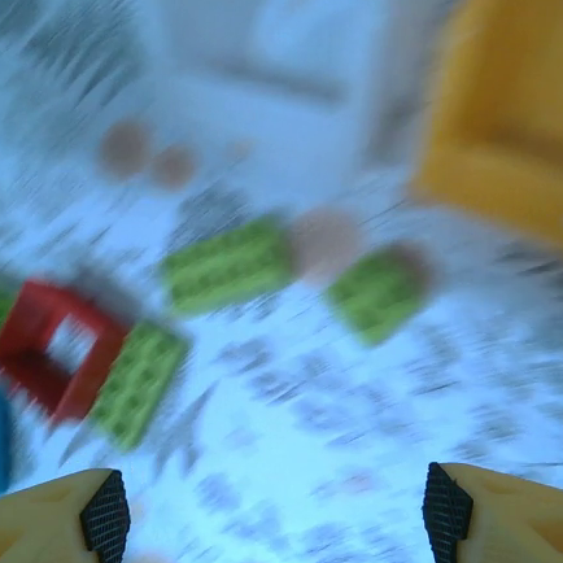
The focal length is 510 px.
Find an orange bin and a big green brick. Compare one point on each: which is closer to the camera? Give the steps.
Orange bin: pixel (553, 140), depth ≈ 21.6 cm
Big green brick: pixel (244, 263), depth ≈ 24.5 cm
Comparison: 21.6 < 24.5
Answer: orange bin
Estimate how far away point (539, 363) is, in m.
0.21
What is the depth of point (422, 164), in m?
0.20
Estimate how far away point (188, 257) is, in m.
0.26
